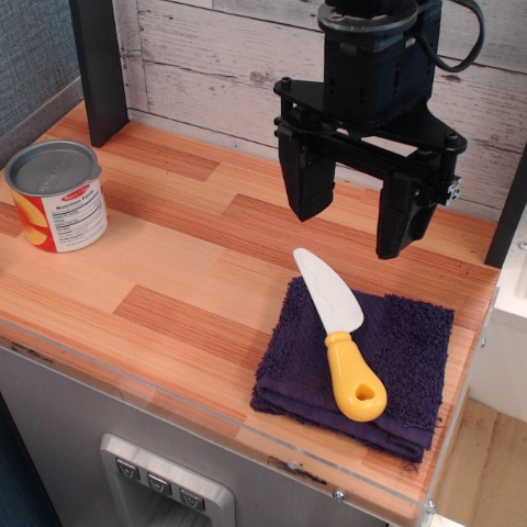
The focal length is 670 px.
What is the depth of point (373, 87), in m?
0.275
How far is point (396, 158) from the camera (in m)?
0.301
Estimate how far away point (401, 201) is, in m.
0.290
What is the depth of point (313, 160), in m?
0.334
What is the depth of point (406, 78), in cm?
28.8
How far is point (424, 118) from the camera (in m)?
0.290
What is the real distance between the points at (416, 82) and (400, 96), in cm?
1.2
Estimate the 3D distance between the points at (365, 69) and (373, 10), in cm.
2.4
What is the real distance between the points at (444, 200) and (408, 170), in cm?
1.9
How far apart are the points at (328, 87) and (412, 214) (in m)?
0.067
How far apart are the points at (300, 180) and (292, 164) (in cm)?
0.9
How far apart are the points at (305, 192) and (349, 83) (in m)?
0.072
